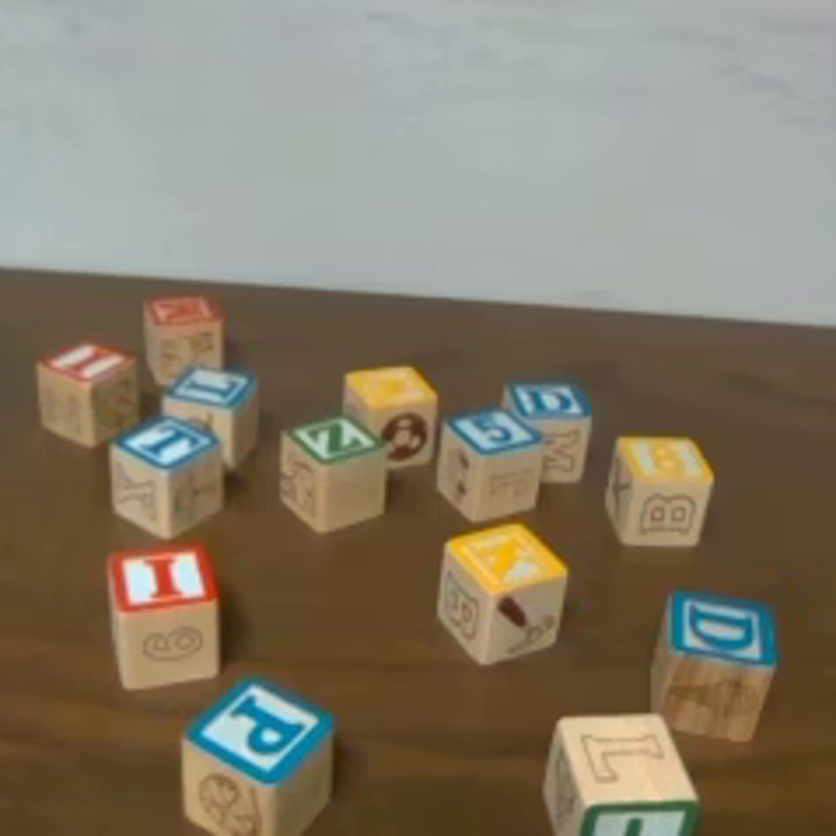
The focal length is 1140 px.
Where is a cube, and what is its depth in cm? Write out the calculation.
Position in the image: (264, 736)
Opposite edges: (186, 733), (324, 802)
Span in the image = √((324 − 186)² + (802 − 733)²) = 154 px
Actual span ≈ 4.1 cm
Distance = focal length × actual span ÷ span in the image = 1140 × 4.1 ÷ 154 = 30.4 cm
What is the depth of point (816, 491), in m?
0.47
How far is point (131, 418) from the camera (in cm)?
47.4
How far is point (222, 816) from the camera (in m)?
0.30
